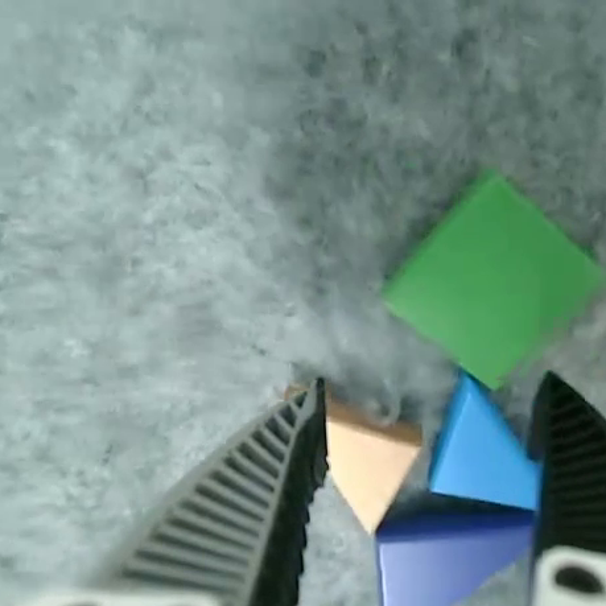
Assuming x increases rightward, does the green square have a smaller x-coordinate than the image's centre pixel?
No
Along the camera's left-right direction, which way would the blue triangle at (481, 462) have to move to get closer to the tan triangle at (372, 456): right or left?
Left
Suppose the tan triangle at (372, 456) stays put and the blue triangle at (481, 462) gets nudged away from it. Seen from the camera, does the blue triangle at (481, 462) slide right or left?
Right
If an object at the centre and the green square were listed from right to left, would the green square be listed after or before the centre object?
Before
